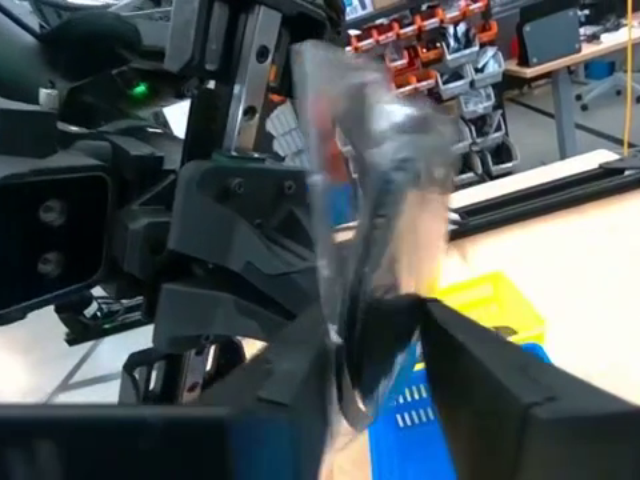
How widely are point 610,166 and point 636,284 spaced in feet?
0.942

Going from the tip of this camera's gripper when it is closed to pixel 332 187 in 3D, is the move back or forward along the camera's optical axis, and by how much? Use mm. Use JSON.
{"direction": "back", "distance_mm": 26}

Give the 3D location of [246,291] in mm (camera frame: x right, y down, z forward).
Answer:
(-26, 18, 151)

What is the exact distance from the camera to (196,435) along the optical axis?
0.035m

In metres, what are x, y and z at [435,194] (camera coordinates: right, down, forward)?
(0.025, -0.010, 0.091)

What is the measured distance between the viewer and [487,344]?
0.077 metres

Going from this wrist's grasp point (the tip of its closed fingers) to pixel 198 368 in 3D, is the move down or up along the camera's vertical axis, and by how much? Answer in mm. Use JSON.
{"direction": "down", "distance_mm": 36}

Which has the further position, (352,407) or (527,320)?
(527,320)

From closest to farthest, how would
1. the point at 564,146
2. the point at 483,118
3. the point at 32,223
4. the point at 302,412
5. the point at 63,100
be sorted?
the point at 302,412
the point at 32,223
the point at 63,100
the point at 483,118
the point at 564,146

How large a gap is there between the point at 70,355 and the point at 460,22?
9.483 ft

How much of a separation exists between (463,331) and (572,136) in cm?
283.1

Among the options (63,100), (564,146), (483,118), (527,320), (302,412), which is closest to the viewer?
(302,412)

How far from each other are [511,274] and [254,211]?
478 millimetres

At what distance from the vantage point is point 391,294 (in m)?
0.090

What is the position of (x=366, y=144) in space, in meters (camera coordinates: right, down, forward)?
(0.009, -0.018, 0.081)

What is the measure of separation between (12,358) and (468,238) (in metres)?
3.289

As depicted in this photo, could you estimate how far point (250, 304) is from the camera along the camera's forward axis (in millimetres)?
145

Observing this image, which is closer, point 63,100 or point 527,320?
point 63,100

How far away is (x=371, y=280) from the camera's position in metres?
0.084

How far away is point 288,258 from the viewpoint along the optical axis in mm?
141

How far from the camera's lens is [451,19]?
1.965 meters

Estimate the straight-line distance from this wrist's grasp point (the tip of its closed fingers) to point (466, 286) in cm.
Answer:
39.3

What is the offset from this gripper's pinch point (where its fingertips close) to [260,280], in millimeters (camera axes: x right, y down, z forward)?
(-33, -6, 30)

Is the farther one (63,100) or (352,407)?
(63,100)

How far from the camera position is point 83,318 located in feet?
2.552

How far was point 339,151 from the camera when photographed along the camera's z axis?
0.082 meters

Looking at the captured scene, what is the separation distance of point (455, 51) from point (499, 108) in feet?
1.209
